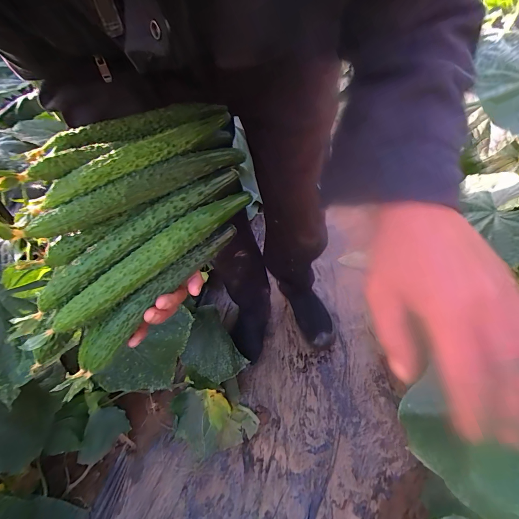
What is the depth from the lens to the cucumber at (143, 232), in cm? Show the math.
Edges: (38, 304), (230, 168)
True size parallel to the image plane ~ 26.2 cm
Size in pixels = sqrt((230 - 38)**2 + (304 - 168)**2) = 235 px
Focal length ~ 320 px
Distance = focal length * true size / size in pixels = 320 * 26.2 / 235 = 35.7 cm
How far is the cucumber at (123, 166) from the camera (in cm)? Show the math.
Edges: (46, 193), (227, 118)
True size parallel to the image plane ~ 22.0 cm
Size in pixels = sqrt((227 - 46)**2 + (193 - 118)**2) = 196 px
Distance = focal length * true size / size in pixels = 320 * 22.0 / 196 = 35.9 cm
